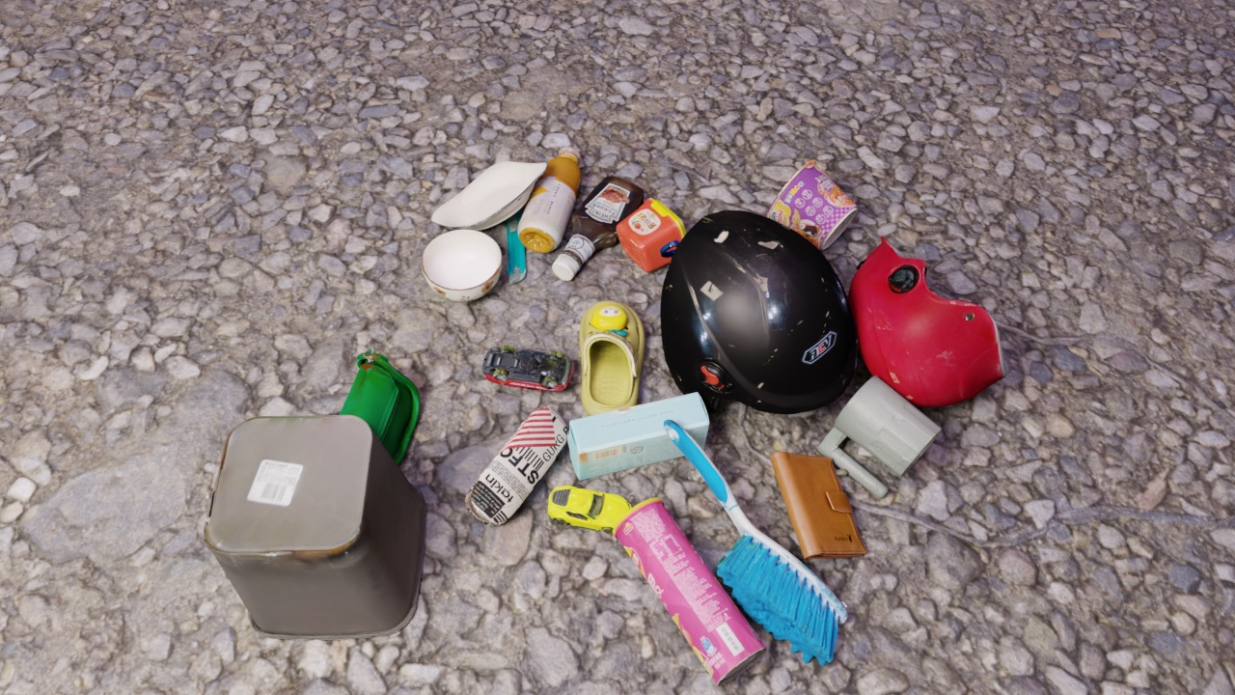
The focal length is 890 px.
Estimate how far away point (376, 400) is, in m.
1.07
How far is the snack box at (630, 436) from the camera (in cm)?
111.8
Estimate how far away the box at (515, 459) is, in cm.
111.2
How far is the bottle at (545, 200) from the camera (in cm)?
135.4
